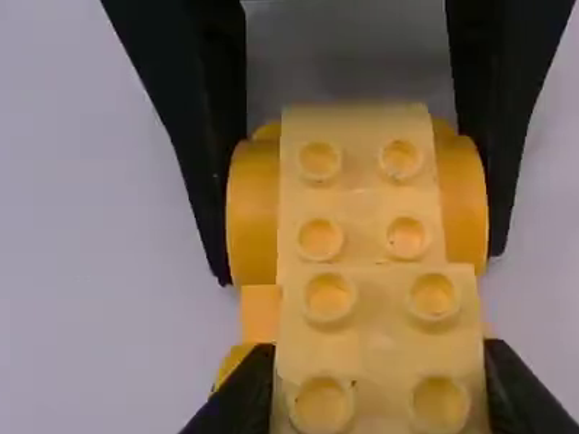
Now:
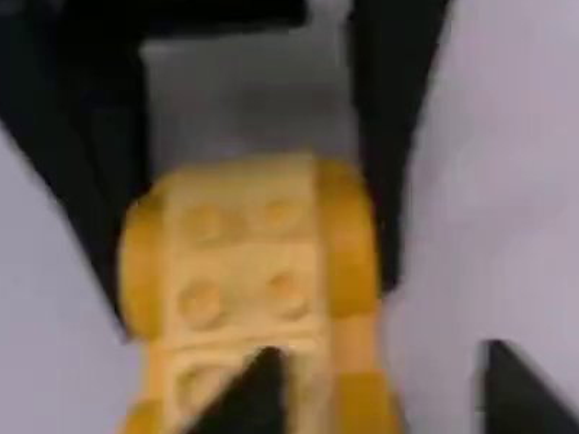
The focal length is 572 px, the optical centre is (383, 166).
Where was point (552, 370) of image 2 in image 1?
out of view
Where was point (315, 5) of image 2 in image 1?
out of view
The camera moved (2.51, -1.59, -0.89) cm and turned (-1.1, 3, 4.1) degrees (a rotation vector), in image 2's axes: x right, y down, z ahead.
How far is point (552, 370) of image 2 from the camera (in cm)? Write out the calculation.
In image 1: out of view, so can't triangulate
Depth by eye ~ 15.2 cm
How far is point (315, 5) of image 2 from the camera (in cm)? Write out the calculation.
In image 1: out of view, so can't triangulate
Depth by eye ~ 20.7 cm
